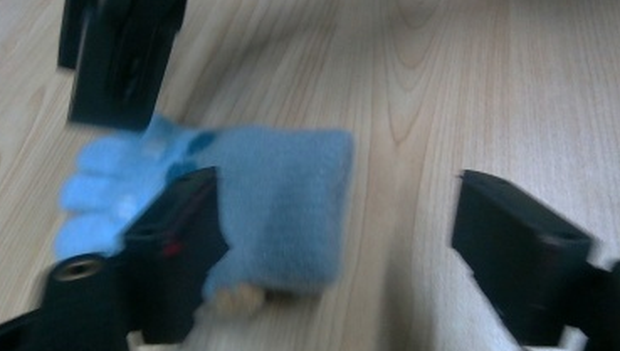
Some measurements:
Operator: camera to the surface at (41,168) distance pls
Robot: Approximately 7.6 inches.
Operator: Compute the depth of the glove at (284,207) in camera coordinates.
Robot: Approximately 5.1 inches.
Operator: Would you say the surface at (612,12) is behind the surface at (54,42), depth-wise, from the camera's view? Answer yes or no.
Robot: No.
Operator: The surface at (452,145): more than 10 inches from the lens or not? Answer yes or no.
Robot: No.
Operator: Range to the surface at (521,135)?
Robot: Approximately 6.2 inches.
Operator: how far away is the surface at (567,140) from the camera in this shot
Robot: Approximately 6.0 inches.
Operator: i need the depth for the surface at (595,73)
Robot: Approximately 6.5 inches.
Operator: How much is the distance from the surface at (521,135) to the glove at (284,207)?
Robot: Approximately 4.2 inches.
